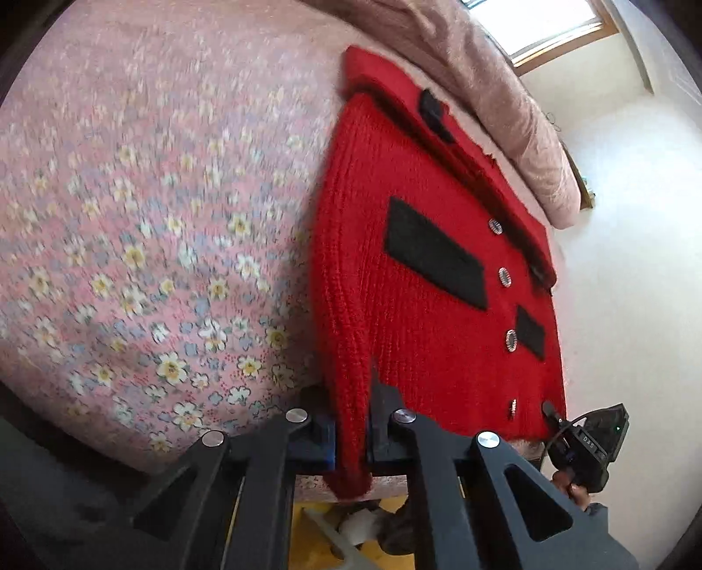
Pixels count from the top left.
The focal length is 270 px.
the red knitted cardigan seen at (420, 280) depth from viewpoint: 17 centimeters.
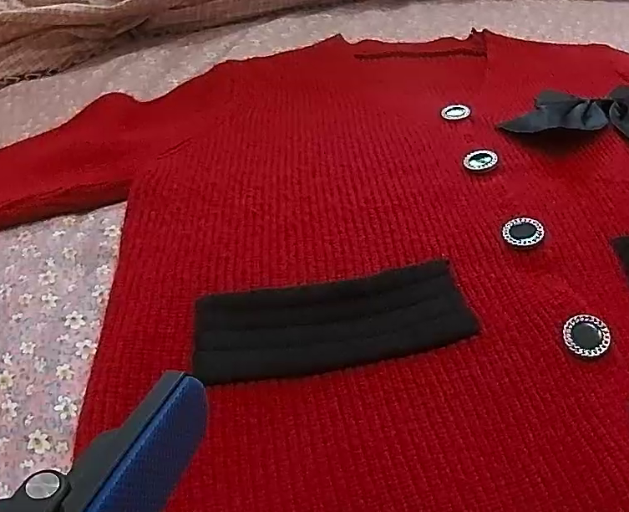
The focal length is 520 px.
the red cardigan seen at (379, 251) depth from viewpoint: 25 centimeters.
